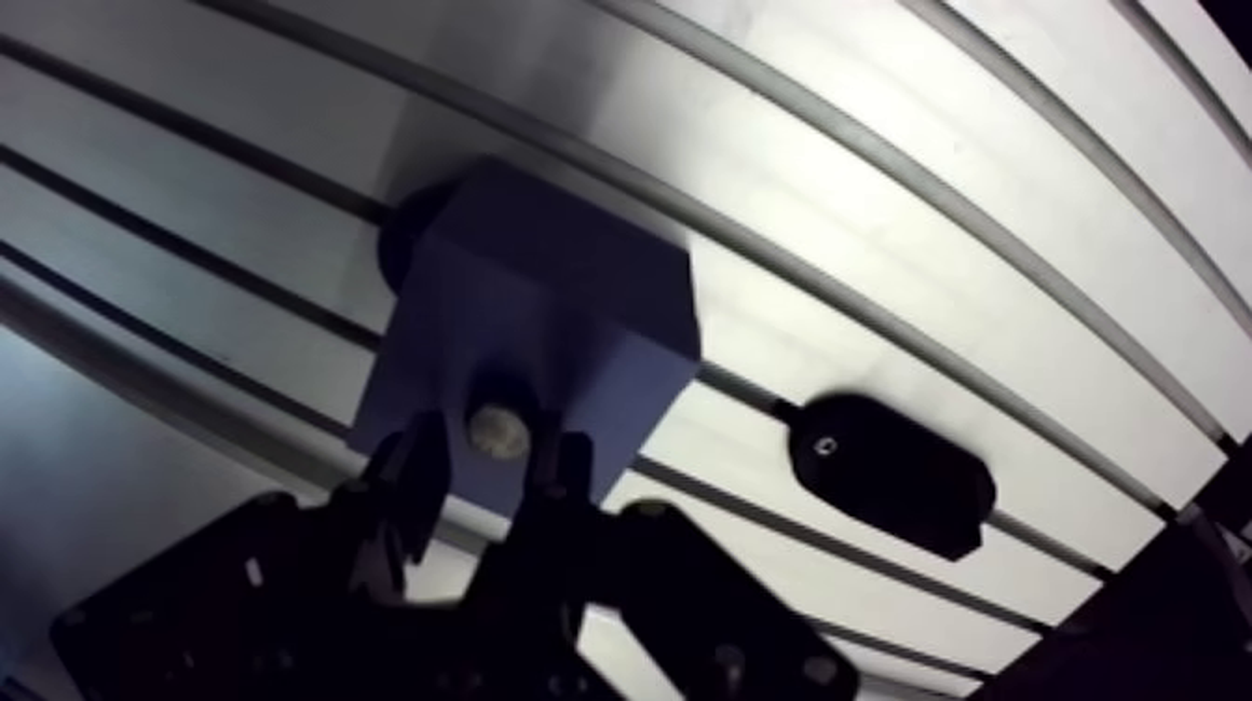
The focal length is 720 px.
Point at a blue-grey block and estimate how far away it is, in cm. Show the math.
Pixel: (544, 301)
Edges: (400, 292), (664, 413)
Size in the image = √((664 − 400)² + (413 − 292)²) = 290 px
Physical size ≈ 7.3 cm
Distance from the camera = focal length × physical size ÷ size in the image = 720 × 7.3 ÷ 290 = 18.1 cm
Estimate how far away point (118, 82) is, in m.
0.203
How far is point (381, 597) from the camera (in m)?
0.120
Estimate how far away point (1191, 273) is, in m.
0.221
